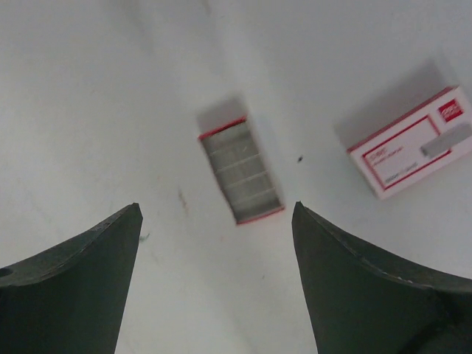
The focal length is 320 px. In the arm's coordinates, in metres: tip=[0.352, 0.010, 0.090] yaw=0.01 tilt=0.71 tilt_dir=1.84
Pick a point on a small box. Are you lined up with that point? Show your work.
Small box: pixel (438, 132)
Going straight down, the gripper lands at: (239, 179)
Error right in the picture ≈ 0.117 m
Error up in the picture ≈ 0.035 m
Picture right, in the arm's axes = (cos(yaw), sin(yaw)) = (cos(0.01), sin(0.01)) = (1.000, 0.010)
Picture up, in the arm's axes = (-sin(yaw), cos(yaw)) = (-0.010, 1.000)
Move = error right × picture right + error up × picture up = 0.117 × (1.000, 0.010) + 0.035 × (-0.010, 1.000) = (0.117, 0.036) m
Goal = tip + move = (0.352, 0.010) + (0.117, 0.036) = (0.469, 0.046) m
Length of the move = √(0.117² + 0.036²) = 0.122 m
Lined up (within 0.02 m)? 0.122 ≥ 0.02, so no
